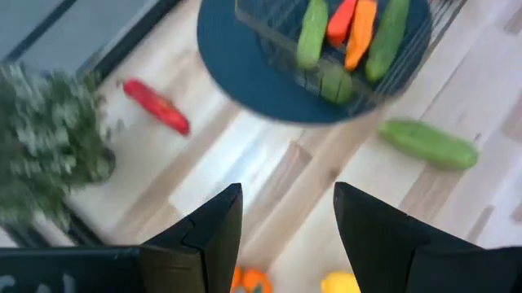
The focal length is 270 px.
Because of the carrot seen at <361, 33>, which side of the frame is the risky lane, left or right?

right

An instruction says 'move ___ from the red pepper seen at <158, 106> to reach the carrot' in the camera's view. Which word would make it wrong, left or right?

left

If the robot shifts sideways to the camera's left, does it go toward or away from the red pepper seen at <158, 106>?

toward

